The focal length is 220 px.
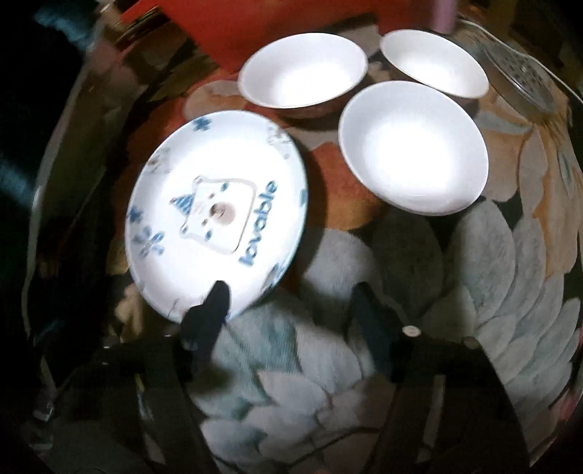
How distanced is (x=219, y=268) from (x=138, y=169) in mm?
214

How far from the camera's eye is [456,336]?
13.0 centimetres

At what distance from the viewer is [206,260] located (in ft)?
0.637

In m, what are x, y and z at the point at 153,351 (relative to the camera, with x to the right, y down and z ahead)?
(-0.050, 0.044, 0.063)

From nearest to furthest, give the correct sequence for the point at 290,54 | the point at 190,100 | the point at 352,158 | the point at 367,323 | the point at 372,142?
the point at 367,323
the point at 352,158
the point at 372,142
the point at 290,54
the point at 190,100

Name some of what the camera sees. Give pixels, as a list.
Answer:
- round metal grate [521, 73]

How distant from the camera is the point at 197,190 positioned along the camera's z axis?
21.2 cm

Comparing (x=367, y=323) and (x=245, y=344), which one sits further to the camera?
(x=245, y=344)

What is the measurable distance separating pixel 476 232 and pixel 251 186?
0.204 m

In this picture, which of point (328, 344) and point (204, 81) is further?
point (204, 81)

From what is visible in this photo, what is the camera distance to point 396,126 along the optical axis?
15.4 centimetres

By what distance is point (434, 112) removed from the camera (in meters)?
0.129

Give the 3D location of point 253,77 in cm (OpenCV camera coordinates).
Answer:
(-3.5, -16.0, 18.9)

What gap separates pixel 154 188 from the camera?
0.219m

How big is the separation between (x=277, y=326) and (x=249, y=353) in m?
0.039

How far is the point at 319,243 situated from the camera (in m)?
0.178

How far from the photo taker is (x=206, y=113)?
0.247 meters
